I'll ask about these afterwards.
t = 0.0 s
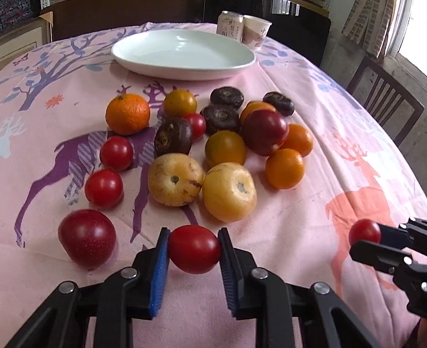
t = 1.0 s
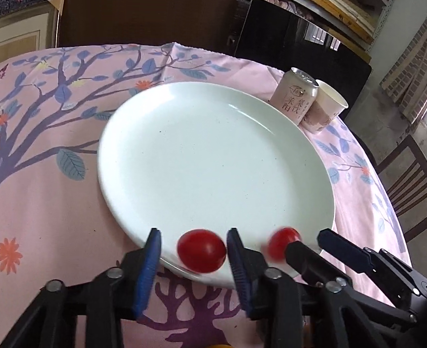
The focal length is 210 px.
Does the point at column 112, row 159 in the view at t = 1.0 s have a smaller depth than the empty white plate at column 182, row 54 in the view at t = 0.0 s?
Yes

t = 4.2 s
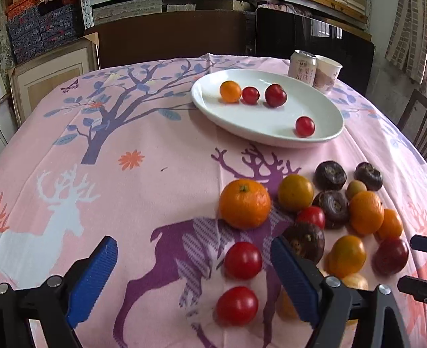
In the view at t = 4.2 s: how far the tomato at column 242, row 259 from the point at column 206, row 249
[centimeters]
4.0 centimeters

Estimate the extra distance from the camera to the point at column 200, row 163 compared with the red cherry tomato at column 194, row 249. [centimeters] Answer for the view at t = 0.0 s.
8.8 centimeters

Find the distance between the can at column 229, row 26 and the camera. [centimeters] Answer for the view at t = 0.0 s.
39.7 centimeters

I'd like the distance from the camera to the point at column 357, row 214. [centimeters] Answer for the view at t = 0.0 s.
18.5 centimeters

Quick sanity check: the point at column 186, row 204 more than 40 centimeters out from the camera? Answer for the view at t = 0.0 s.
No

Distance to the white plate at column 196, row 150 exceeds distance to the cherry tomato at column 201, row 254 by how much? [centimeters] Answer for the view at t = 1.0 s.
12.1 centimeters

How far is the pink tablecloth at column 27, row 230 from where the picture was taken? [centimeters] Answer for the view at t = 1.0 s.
11.8 centimeters

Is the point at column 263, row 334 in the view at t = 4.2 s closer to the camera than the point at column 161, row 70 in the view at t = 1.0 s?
Yes

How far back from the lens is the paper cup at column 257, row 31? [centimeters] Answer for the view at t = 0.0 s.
41.4 centimeters

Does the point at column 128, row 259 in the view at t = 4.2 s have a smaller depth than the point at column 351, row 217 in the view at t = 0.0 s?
Yes

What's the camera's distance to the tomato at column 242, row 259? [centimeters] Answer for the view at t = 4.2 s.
14.1 centimeters

